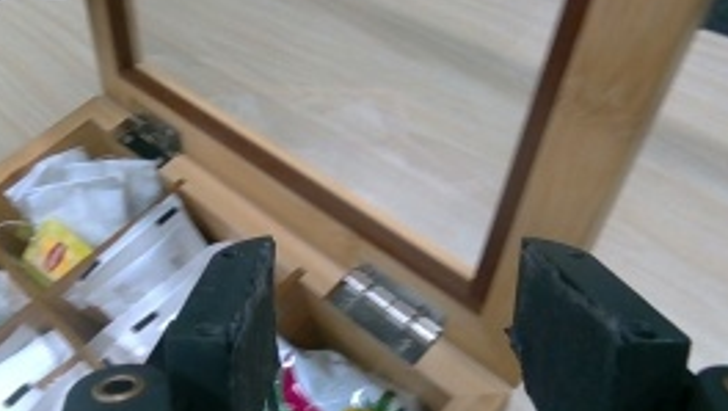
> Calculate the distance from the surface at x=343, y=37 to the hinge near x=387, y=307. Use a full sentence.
The distance of the surface at x=343, y=37 from the hinge near x=387, y=307 is about 26.0 cm.
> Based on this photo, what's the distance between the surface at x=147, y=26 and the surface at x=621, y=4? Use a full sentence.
The distance from the surface at x=147, y=26 to the surface at x=621, y=4 is 40.1 cm.
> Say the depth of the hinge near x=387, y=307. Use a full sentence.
The distance from the camera to the hinge near x=387, y=307 is 19.7 cm.
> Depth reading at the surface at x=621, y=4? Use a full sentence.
The picture puts the surface at x=621, y=4 at a depth of 11.5 cm.
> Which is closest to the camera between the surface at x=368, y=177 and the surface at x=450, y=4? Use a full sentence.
Looking at the surface at x=368, y=177 and the surface at x=450, y=4, what sits nearer the lens is the surface at x=368, y=177.
